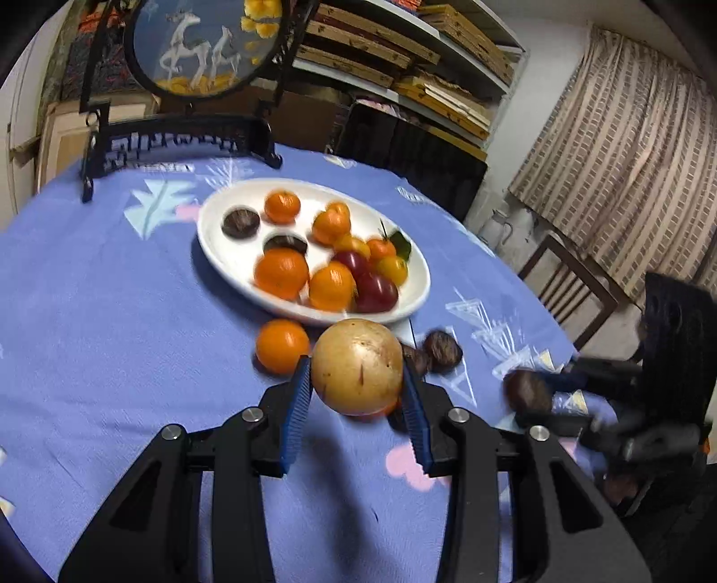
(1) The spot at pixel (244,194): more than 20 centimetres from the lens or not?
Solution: Yes.
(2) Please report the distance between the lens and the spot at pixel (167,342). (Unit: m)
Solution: Roughly 0.160 metres.
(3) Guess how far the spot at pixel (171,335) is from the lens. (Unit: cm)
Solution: Roughly 16.6 centimetres.
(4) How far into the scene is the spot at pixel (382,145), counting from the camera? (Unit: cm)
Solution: Roughly 122.1 centimetres.
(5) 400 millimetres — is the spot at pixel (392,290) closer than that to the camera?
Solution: Yes.
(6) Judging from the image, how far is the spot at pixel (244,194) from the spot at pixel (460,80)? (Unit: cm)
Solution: Roughly 186.8 centimetres.
